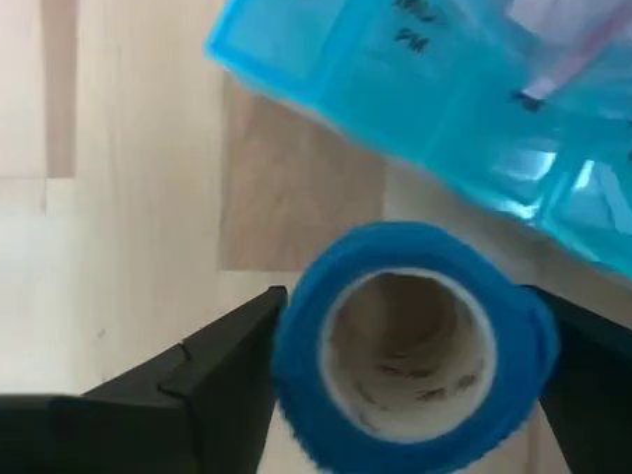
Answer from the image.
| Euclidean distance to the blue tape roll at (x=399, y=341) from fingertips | 2.0 centimetres |
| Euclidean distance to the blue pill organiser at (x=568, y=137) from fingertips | 5.1 centimetres |
